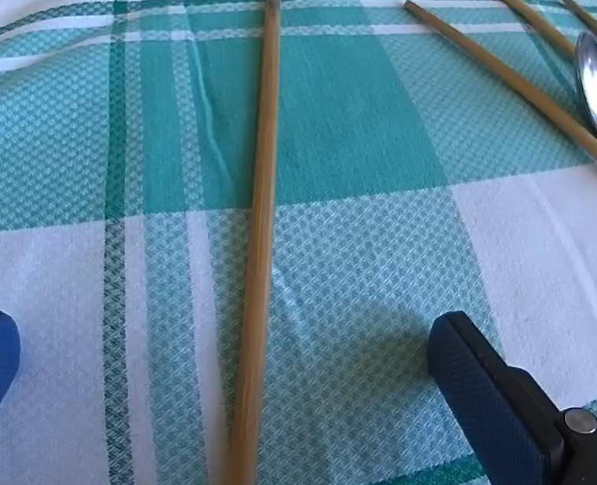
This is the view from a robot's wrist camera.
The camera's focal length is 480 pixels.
Which is farther away in this picture, the spot at pixel x=426, y=268 or the spot at pixel x=538, y=76?
the spot at pixel x=538, y=76
Estimate the camera's range to the spot at pixel x=293, y=475. No need to be exact.
100 millimetres
Relative to the spot at pixel x=500, y=238, how far back does the spot at pixel x=382, y=21 sit? No need to be exact.
41 millimetres
Tell me how far into the scene the spot at pixel x=89, y=182 sits, measured from the camera. No need to be exact.
127 millimetres
Is the spot at pixel x=328, y=318 nearer than 76 millimetres to the camera or not?
no
